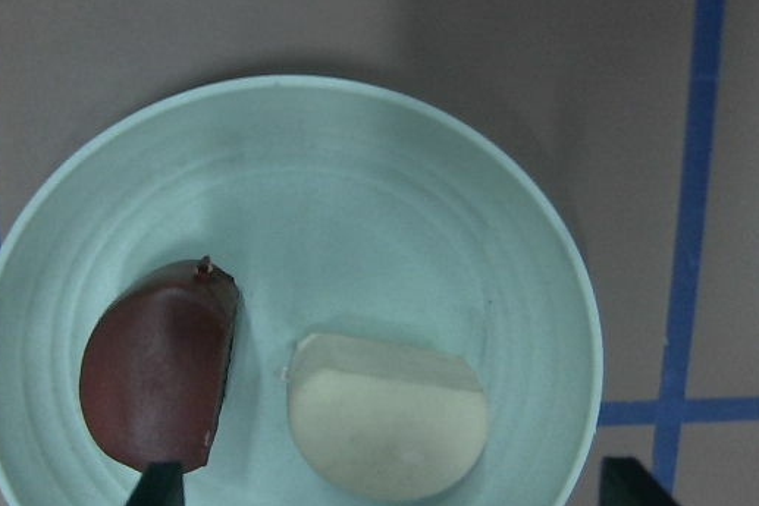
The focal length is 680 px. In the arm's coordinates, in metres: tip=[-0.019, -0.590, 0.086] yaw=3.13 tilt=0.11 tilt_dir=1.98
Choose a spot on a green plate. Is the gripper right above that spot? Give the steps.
Green plate: pixel (361, 214)
Where the gripper would land: (370, 399)
Error right in the image ≈ 0.001 m
Error up in the image ≈ 0.049 m
Image right, in the arm's axes = (cos(yaw), sin(yaw)) = (cos(3.13), sin(3.13)) = (-1.000, 0.012)
Image up, in the arm's axes = (-sin(yaw), cos(yaw)) = (-0.012, -1.000)
Move = error right × image right + error up × image up = 0.001 × (-1.000, 0.012) + 0.049 × (-0.012, -1.000) = (-0.002, -0.049) m
Target = tip + move = (-0.019, -0.590) + (-0.002, -0.049) = (-0.021, -0.639) m
Distance to move = √((-0.002)² + (-0.049)²) = 0.049 m
Lined up (within 0.02 m)? 0.049 ≥ 0.02, so no
